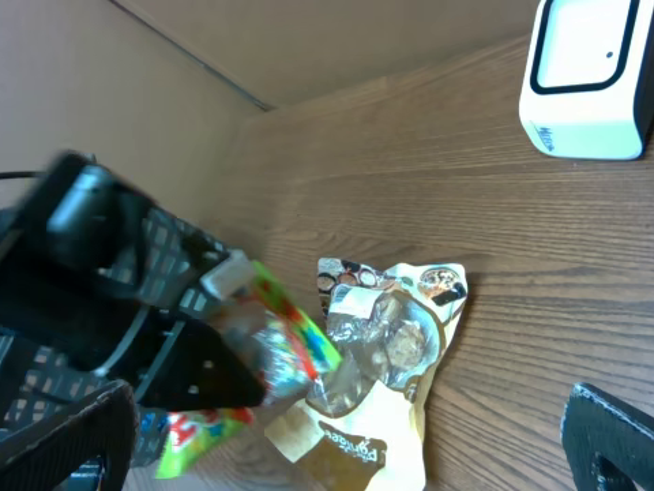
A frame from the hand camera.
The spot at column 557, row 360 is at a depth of 12.6 in.
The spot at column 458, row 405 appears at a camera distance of 14.4 in.
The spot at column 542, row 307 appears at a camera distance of 13.5 in.
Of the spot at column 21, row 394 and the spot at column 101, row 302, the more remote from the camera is the spot at column 21, row 394.
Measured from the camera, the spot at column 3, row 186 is 33.4 in away.
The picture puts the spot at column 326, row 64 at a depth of 28.4 in.
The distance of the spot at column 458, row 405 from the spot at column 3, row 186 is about 35.2 in.
